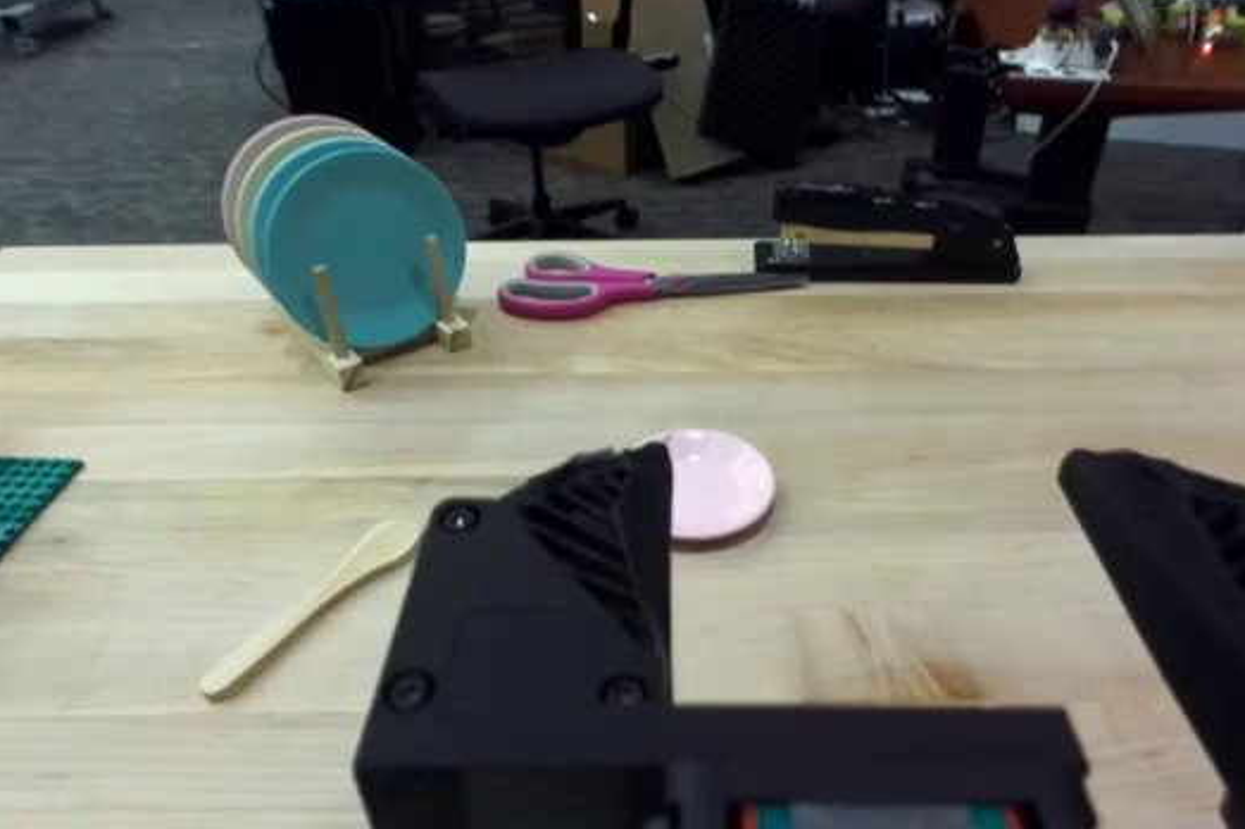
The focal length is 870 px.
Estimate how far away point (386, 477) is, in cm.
44.1
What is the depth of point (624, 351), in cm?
53.4
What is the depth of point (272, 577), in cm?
38.8
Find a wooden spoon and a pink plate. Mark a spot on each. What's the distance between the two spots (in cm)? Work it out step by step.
Wooden spoon: at (386, 544), depth ≈ 40.3 cm
Pink plate: at (724, 480), depth ≈ 43.1 cm
Gap in the image plane ≈ 16.1 cm
Depth gap = 43.1 − 40.3 = 2.8 cm
Total distance = √(gap in the image plane² + depth gap²) = √(16.1² + 2.8²) = 16.3 cm
